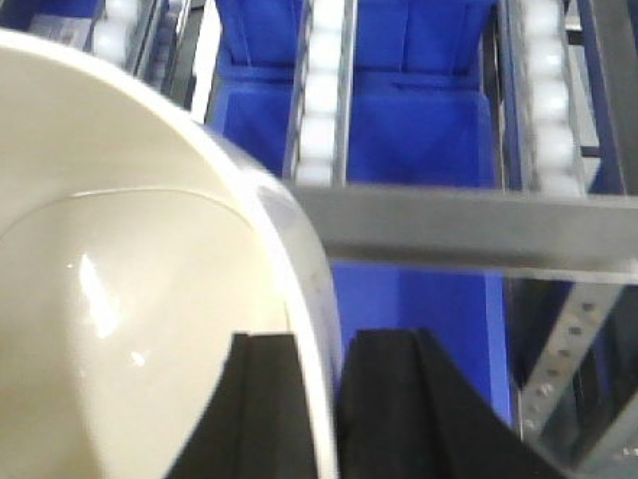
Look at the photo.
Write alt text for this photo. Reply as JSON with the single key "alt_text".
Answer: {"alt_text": "Close view of a shiny cream-coloured rounded object in front of a metal rack with white rollers and blue panels behind it."}
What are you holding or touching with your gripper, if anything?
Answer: The dark gripper parts at the bottom seem to be against the shiny cream-coloured rounded object, though its near edge hides any grip.
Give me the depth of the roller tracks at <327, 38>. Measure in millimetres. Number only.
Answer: 482
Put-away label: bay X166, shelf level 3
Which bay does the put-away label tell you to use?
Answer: Bay X166
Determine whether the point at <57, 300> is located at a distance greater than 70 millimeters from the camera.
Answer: yep
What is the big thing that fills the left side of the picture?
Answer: It is a smooth, shiny, cream-coloured object with a curved rim, seen very close up.
